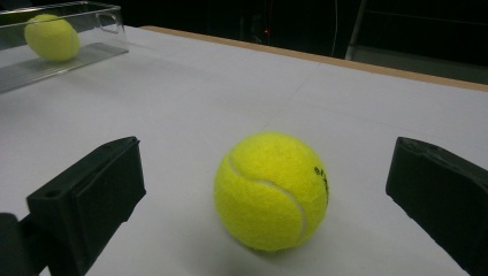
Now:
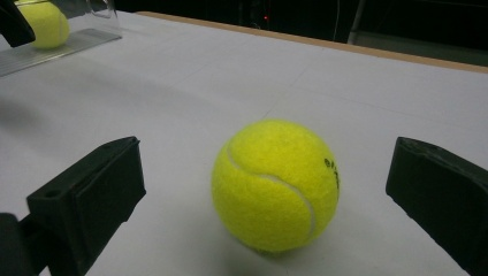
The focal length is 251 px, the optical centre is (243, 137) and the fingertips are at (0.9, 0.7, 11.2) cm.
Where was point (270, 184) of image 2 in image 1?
[266, 189]
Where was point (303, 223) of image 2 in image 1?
[295, 224]
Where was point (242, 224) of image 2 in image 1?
[241, 225]
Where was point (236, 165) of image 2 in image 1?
[236, 171]
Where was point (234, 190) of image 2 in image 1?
[234, 194]
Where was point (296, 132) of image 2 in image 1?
[289, 144]
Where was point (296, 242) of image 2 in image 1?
[289, 241]
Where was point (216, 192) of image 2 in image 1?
[218, 196]
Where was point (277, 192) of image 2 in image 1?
[272, 196]
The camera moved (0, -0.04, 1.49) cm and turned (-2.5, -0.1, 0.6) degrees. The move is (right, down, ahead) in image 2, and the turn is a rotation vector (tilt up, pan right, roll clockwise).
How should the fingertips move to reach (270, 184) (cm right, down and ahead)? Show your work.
Match in image 1: (266, 189)
Lens distortion: small
With the camera's turn undone = (266, 189) rotated by (2.5, 0.1, -0.6) degrees = (267, 177)
Parallax in y = 177 - 184 = -7 px, too small to triangulate
Estimated depth: about 10.2 cm
Right of the camera = (x - centre x) * depth / focal length = (270 - 243) * 10.2 / 251 = 1.1 cm
Down from the camera = (y - centre y) * depth / focal length = (184 - 137) * 10.2 / 251 = 1.9 cm
From the fingertips = (right, down, depth) - fingertips = (1.1, 1.9, 10.2) - (0.9, 0.7, 11.2) = (0.2, 1.2, -1.0) cm
Would the fingertips close on that exact spot? yes
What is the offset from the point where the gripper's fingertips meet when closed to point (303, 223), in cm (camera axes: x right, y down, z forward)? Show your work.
Match in image 1: (295, 224)
Lens distortion: small
With the camera's turn undone = (295, 224) rotated by (2.5, 0.1, -0.6) degrees = (296, 211)
Parallax in y = 211 - 223 = -12 px
Pixels from centre = 211 - 137 = 74 px
Depth = (focal length * move down - pixels from centre * move ahead) / parallax = (251 * (-0.04) - 74 * 1.49) / (-12) = (-10.04 - 110.26) / (-12) = -120.3 / (-12) = 10.0 cm
Right of the camera = (x - centre x) * depth / focal length = (303 - 243) * 10.0 / 251 = 2.4 cm
Down from the camera = (y - centre y) * depth / focal length = (223 - 137) * 10.0 / 251 = 3.4 cm
From the fingertips = (right, down, depth) - fingertips = (2.4, 3.4, 10.0) - (0.9, 0.7, 11.2) = (1.5, 2.7, -1.2) cm
Would the fingertips close on that exact spot? no
